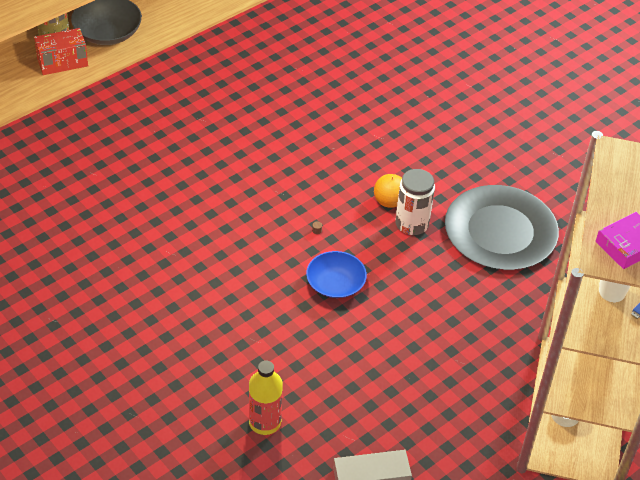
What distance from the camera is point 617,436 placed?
2.693 meters

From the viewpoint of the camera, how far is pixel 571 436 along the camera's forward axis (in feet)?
8.820

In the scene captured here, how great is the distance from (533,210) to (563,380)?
0.647 meters

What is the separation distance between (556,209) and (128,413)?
3.612ft

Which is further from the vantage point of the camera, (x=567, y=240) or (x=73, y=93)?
(x=73, y=93)

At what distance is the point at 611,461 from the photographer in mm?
2653

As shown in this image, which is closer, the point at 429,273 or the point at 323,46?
the point at 429,273

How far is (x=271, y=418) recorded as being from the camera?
2630mm

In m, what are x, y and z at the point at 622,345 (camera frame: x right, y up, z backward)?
(0.527, -0.184, -2.347)

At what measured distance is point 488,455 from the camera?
2658 millimetres

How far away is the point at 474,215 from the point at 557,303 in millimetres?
473

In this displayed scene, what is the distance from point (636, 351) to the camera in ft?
7.675

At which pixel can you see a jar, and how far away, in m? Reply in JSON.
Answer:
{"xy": [415, 202], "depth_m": 2.950}

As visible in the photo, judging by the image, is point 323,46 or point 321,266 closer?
point 321,266

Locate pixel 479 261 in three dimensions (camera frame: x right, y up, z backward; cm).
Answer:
(35.2, -4.7, -297.4)

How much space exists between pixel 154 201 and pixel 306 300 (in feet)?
1.465

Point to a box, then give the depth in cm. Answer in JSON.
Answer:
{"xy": [622, 240], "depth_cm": 220.4}

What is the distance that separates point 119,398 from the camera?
8.896ft

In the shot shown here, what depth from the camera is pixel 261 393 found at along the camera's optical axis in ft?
8.433
